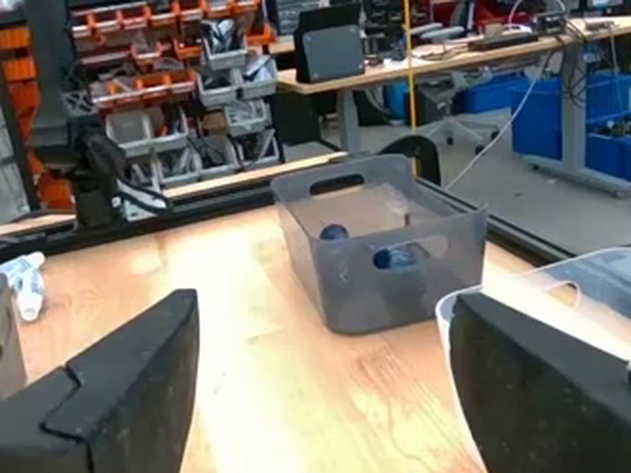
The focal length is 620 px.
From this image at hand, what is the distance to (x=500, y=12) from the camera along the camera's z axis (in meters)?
3.543

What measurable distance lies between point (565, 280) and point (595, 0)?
12.531 feet

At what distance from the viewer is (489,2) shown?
354.2 cm

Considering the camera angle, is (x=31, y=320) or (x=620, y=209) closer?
(x=31, y=320)

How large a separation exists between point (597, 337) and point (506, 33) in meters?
2.364

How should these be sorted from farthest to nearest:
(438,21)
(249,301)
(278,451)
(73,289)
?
(438,21) → (73,289) → (249,301) → (278,451)

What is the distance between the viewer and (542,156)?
3263mm

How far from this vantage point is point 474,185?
3.185 m

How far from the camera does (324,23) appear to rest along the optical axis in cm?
220.5

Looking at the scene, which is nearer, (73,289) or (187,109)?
(73,289)

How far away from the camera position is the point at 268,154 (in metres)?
2.477

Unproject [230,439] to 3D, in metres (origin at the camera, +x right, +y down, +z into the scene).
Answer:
(-0.053, 0.125, 0.383)

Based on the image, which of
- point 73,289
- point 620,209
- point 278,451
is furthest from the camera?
point 620,209

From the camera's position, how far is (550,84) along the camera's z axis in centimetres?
317.9

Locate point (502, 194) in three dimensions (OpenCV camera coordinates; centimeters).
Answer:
(88.2, -20.3, 301.6)

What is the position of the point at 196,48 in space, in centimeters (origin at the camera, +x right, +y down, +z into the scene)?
(-43.4, -68.4, 218.2)

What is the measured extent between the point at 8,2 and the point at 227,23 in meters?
0.916

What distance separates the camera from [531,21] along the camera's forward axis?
2642mm

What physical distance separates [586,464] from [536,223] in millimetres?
2734

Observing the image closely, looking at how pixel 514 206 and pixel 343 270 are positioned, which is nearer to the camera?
pixel 343 270

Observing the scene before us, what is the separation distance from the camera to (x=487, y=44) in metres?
2.469

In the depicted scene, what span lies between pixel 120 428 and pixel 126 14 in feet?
7.492

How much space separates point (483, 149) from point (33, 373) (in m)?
3.281
